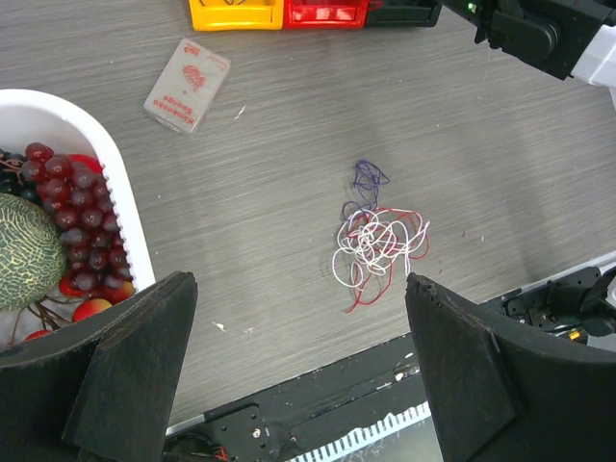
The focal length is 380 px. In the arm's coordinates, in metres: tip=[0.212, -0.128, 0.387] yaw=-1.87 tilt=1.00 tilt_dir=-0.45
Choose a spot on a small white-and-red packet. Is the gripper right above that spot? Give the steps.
Small white-and-red packet: pixel (187, 87)
Spot straight below the gripper: (240, 275)
Error right in the image ≈ -0.074 m
Error up in the image ≈ 0.242 m
Image right, in the arm's axes = (cos(yaw), sin(yaw)) = (cos(-1.87), sin(-1.87)) = (-0.295, -0.956)
Image up, in the arm's axes = (-sin(yaw), cos(yaw)) = (0.956, -0.295)
Move = error right × image right + error up × image up = -0.074 × (-0.295, -0.956) + 0.242 × (0.956, -0.295) = (0.253, -0.001) m
Goal = tip + move = (0.212, -0.128) + (0.253, -0.001) = (0.465, -0.129) m
Length of the move = √(0.253² + (-0.001)²) = 0.253 m
Lined up (within 0.02 m)? 0.253 ≥ 0.02, so no
